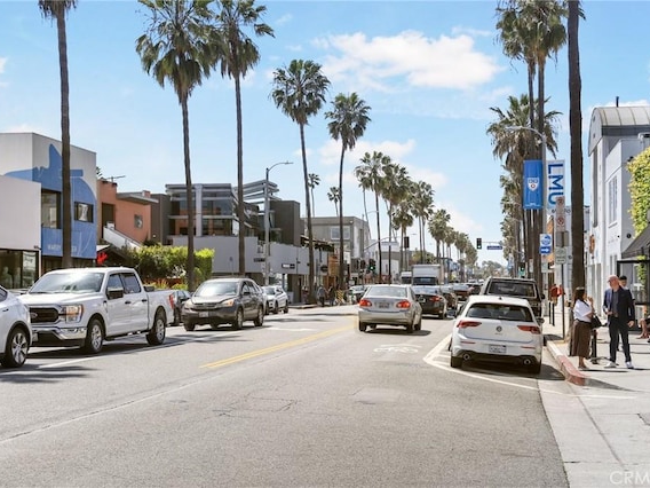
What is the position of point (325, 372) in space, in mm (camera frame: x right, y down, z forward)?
(10, 2346, 14571)

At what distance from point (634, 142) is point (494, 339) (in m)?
21.4

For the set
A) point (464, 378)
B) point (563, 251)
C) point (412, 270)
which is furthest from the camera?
point (412, 270)

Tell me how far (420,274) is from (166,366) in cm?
4793

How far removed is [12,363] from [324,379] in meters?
5.58

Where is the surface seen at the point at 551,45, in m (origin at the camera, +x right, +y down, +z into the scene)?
(10.61, -9.32, 37.64)

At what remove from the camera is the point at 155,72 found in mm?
40696

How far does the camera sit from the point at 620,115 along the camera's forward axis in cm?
4282

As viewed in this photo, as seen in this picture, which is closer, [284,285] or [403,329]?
[403,329]

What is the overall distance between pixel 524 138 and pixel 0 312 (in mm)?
43089

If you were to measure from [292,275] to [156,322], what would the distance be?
53.9 metres

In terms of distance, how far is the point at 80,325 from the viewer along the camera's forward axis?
1659 cm

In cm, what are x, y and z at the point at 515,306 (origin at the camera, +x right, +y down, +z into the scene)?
(385, 126, 1621)

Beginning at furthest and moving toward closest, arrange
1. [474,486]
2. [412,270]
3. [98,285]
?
[412,270] > [98,285] > [474,486]

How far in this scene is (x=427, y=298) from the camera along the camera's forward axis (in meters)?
36.9

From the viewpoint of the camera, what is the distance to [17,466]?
23.0 feet

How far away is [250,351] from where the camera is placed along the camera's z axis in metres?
18.4

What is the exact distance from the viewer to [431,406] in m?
11.1

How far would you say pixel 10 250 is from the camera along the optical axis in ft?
114

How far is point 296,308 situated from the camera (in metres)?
55.0

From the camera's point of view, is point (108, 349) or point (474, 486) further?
point (108, 349)

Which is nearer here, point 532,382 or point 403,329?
point 532,382

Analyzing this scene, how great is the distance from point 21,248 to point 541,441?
3065cm
